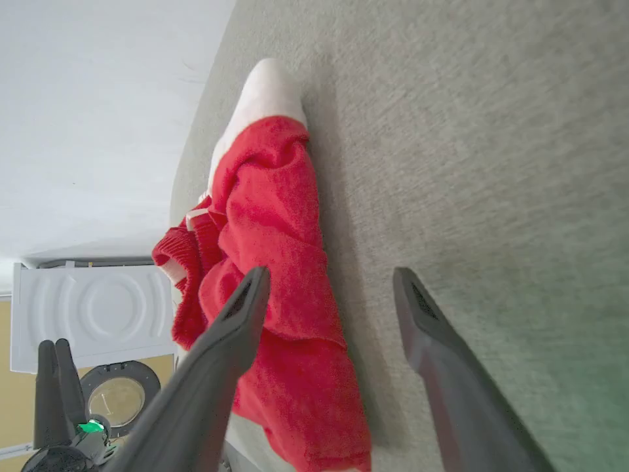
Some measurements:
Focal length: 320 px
Q1. How far does the camera sit from the garment located at [269, 229], in centimeters? Reply in plain English.
A1. In camera coordinates, the garment located at [269, 229] has a depth of 13.7 cm.

Q2. Which is the closer of the two, the surface at [80, 416] or the white appliance located at [89, 315]? Reply in plain English.
A2. Of the surface at [80, 416] and the white appliance located at [89, 315], nearest the camera position is the surface at [80, 416].

Q3. Which has the larger distance to the camera, the surface at [417, 211] or the surface at [110, 133]? Reply in plain English.
A3. Ranking the surface at [417, 211] and the surface at [110, 133] by depth, the farther comes out as the surface at [110, 133].

Q4. What's the distance from my viewpoint to the surface at [563, 438], in centimeters? Reply in plain English.
A4. The z-distance from the camera to the surface at [563, 438] is 7.4 cm.

